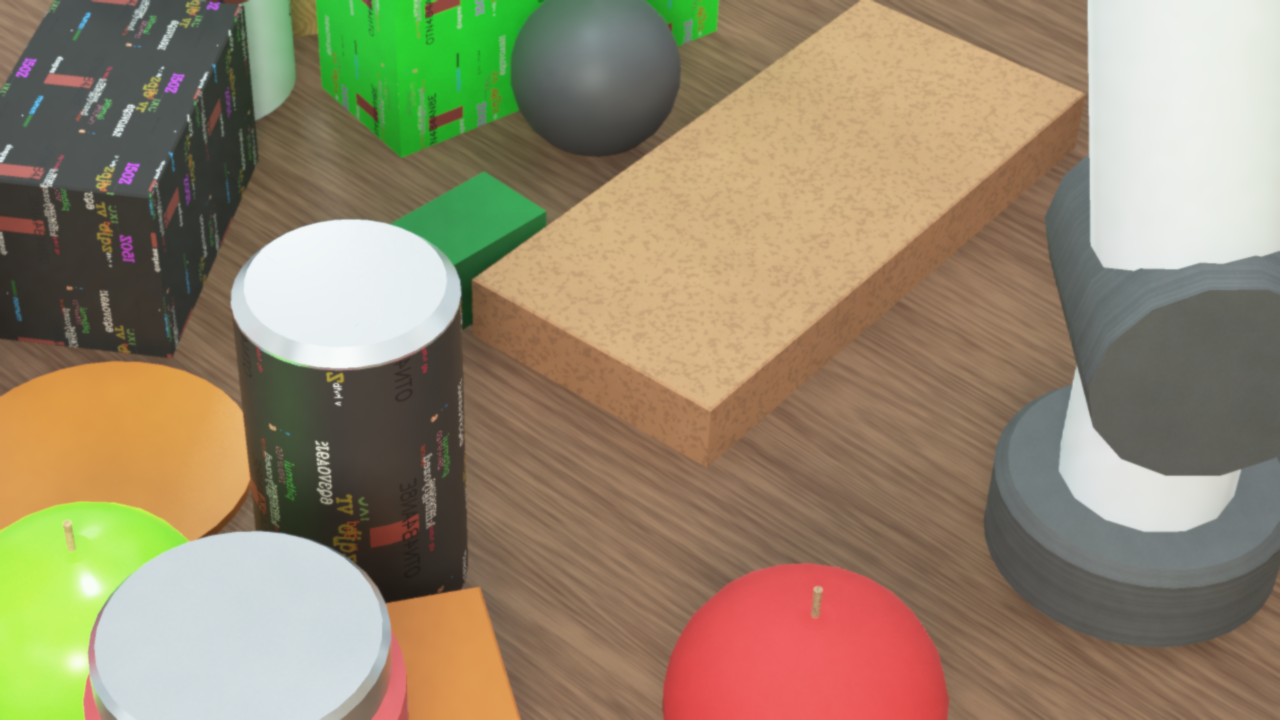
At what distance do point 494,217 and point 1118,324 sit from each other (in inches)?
10.42

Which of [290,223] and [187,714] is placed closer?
[187,714]

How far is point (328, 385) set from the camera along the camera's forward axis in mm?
660

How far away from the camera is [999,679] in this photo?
733 mm

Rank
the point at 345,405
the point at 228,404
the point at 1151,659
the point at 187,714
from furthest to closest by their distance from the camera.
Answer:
the point at 228,404 > the point at 1151,659 > the point at 345,405 > the point at 187,714

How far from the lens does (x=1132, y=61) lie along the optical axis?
62.8 centimetres

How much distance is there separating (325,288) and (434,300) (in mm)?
32

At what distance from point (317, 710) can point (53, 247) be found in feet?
0.955

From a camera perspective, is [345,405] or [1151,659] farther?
[1151,659]

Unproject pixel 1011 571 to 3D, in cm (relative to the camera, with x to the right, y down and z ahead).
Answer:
(11.9, 6.8, 75.4)

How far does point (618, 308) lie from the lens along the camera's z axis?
2.690 feet

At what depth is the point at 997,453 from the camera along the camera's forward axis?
76.4cm

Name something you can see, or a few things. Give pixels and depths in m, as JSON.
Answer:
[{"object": "ball", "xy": [595, 74], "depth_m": 0.886}, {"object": "coaster", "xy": [124, 445], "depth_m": 0.794}]

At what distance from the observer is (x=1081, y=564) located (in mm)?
727

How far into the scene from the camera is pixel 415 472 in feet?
2.270

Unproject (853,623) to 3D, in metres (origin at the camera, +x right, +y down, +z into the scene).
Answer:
(0.059, 0.073, 0.648)

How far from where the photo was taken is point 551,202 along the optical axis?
90.9cm

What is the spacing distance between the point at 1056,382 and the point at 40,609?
14.64 inches
